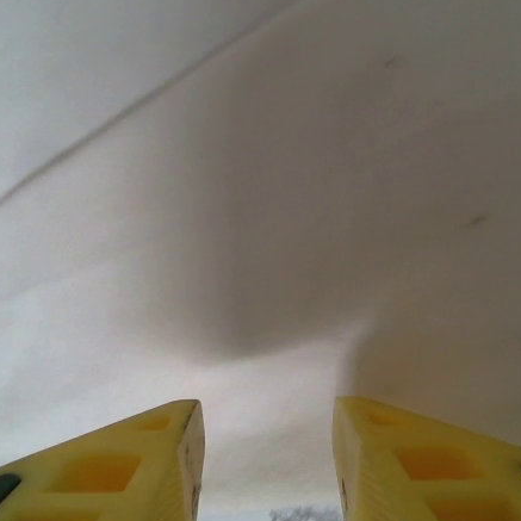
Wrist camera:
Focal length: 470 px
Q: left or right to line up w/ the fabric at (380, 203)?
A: right
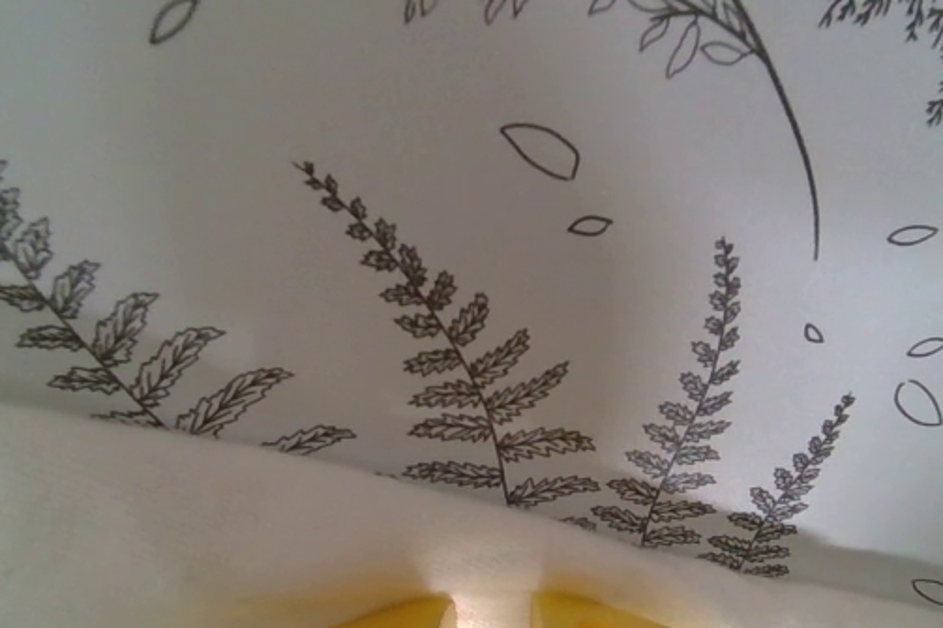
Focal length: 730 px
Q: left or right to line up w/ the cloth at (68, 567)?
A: left
